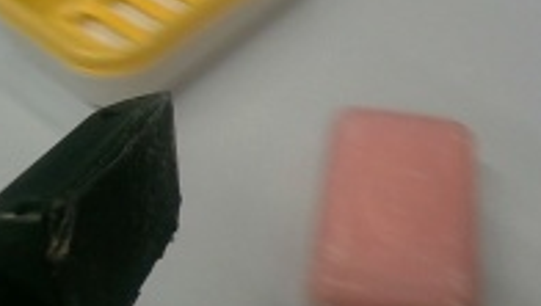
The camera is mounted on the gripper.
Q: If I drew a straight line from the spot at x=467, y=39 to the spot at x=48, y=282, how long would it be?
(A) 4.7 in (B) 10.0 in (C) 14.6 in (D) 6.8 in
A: B
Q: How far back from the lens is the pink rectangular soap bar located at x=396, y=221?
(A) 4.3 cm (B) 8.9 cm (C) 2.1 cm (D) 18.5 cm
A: D
